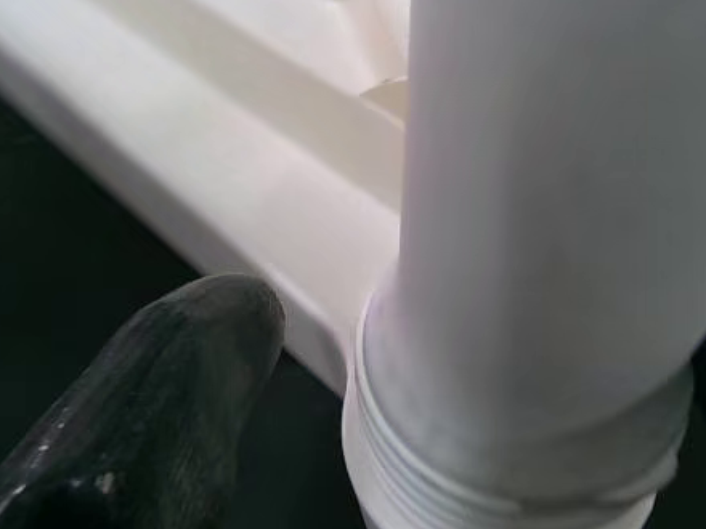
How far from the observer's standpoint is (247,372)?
0.264ft

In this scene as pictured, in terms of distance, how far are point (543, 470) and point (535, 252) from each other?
3.4cm

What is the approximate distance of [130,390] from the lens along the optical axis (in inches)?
2.58

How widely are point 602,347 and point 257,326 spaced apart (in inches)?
1.64

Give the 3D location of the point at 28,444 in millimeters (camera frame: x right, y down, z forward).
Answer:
(-30, 17, 64)

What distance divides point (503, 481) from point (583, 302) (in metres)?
0.03

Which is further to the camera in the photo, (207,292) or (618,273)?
(207,292)

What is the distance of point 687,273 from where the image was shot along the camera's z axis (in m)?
0.06

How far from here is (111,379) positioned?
6.7cm

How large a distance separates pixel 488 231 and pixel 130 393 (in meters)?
0.04

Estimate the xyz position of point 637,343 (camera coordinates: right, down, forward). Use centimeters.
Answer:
(3.0, 0.8, 6.7)

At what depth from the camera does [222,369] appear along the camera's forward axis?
76mm

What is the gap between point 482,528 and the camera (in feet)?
0.28

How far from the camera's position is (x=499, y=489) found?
3.16 inches

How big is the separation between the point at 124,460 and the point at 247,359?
22mm

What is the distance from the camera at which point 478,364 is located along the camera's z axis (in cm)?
7.0

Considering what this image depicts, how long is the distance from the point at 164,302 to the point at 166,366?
1.4cm

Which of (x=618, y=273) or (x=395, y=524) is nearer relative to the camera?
(x=618, y=273)

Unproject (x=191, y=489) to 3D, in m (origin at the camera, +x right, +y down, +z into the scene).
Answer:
(-0.016, 0.023, 0.069)

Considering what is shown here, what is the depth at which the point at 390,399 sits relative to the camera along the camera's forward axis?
3.31 inches
